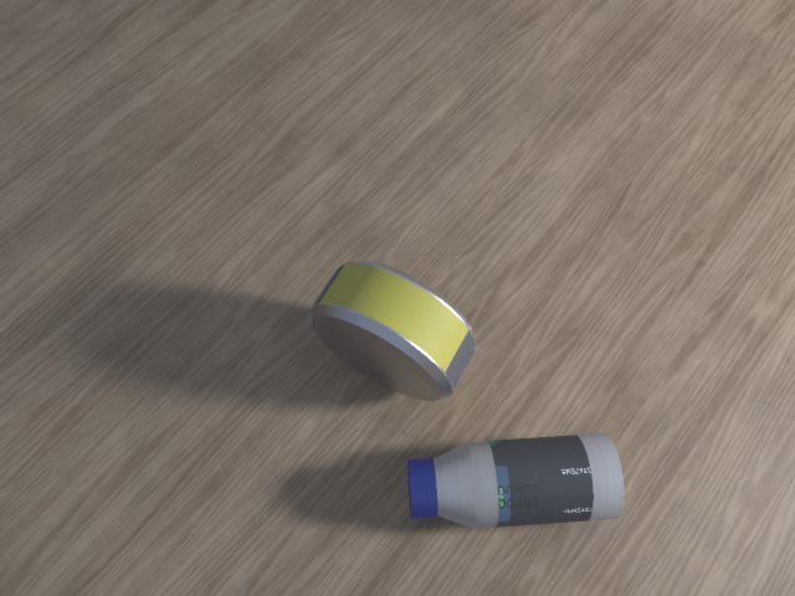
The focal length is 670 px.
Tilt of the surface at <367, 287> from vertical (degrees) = 71
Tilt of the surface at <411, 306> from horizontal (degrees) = 13
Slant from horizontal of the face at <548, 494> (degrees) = 28
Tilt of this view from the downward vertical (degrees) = 24
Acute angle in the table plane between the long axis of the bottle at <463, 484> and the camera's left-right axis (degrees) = 4
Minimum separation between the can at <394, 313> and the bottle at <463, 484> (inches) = 1.0
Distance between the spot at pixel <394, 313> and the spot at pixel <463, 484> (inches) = 3.6
